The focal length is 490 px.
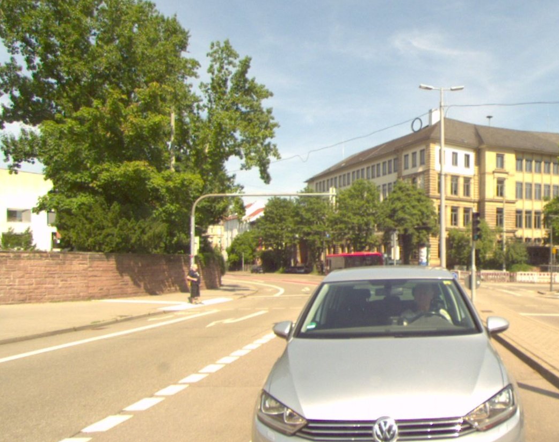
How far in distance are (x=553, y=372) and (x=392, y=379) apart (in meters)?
4.42

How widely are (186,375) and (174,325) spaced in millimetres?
8160

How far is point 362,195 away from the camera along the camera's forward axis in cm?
7556

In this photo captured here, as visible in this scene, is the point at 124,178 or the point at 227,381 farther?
the point at 124,178

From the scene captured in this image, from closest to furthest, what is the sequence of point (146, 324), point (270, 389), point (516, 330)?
point (270, 389) → point (516, 330) → point (146, 324)

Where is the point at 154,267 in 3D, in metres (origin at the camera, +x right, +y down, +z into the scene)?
(-6.48, 2.74, 29.73)

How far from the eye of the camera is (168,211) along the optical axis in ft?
92.8

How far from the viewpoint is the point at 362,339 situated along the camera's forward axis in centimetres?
487

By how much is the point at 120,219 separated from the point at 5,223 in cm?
5972

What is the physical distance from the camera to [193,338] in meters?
12.7

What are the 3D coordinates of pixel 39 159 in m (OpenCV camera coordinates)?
(-12.91, -3.25, 32.64)

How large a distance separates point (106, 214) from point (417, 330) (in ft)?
81.4

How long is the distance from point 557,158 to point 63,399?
263ft

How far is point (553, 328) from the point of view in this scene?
36.1 feet

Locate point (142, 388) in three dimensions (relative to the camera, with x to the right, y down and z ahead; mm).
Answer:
(-1886, 2483, 7660)

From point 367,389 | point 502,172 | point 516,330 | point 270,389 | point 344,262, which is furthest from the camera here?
point 502,172

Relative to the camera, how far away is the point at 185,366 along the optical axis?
9210 millimetres

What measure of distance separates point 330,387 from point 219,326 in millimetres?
12661

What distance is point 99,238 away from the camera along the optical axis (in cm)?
2642

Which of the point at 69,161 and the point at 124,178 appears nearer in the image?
the point at 124,178

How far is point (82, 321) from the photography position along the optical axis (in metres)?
17.2

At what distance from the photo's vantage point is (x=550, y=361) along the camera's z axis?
22.1 feet
